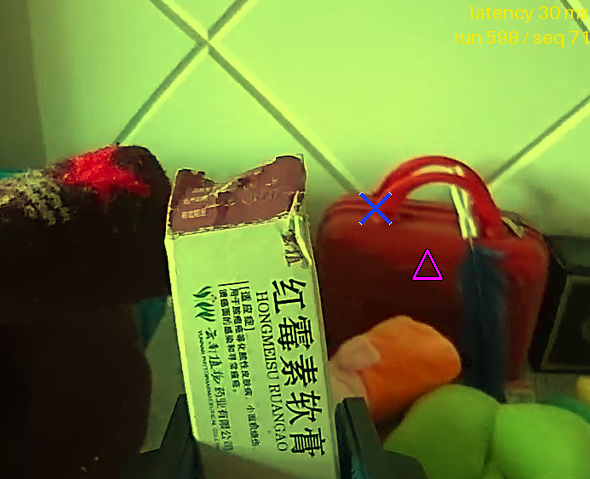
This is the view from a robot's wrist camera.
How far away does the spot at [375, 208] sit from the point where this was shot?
About 62.7 cm
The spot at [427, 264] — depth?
About 59.9 cm
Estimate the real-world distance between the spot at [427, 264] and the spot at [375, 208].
About 9.3 cm
